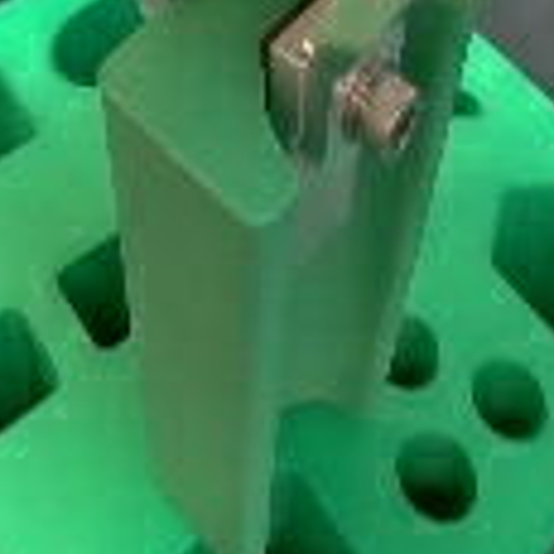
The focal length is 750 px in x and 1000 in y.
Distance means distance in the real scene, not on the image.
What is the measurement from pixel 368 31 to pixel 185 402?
67 mm

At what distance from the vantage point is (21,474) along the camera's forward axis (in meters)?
0.187

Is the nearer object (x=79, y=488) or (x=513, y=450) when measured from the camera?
(x=79, y=488)

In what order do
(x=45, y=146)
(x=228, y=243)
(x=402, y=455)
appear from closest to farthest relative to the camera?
(x=228, y=243)
(x=402, y=455)
(x=45, y=146)

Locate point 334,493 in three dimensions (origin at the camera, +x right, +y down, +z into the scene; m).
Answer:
(0.015, 0.043, 0.198)

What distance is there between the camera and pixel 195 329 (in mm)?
132

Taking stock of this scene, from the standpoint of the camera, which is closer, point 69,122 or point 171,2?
point 171,2

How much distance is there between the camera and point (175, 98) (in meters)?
0.116

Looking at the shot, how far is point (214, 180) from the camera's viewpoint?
109 mm

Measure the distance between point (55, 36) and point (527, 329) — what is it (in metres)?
0.179

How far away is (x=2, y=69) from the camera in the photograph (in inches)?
10.24

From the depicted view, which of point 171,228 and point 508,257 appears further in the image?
point 508,257

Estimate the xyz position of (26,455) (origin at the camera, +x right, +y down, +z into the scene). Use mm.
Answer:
(-66, 35, 190)

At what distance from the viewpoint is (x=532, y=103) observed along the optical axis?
28.8cm

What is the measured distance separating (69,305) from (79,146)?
0.042 metres

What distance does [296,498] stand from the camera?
0.207m

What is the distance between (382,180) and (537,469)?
93 millimetres

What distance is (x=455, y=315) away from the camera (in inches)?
9.22

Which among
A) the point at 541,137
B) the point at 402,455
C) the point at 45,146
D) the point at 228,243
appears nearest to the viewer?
the point at 228,243

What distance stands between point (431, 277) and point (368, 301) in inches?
2.73

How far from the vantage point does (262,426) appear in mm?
142

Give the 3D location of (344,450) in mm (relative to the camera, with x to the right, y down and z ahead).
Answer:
(18, 36, 205)

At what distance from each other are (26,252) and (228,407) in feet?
0.361
